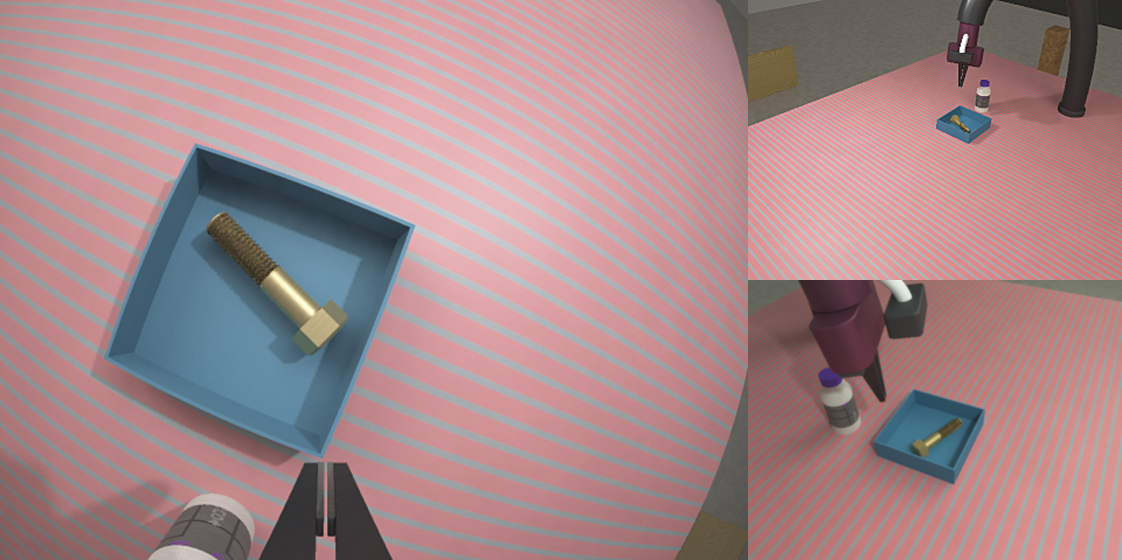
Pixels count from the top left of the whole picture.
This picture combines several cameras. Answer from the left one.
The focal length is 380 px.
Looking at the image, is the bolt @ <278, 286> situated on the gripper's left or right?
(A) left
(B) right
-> A
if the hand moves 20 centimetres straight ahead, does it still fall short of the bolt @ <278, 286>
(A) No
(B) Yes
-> A
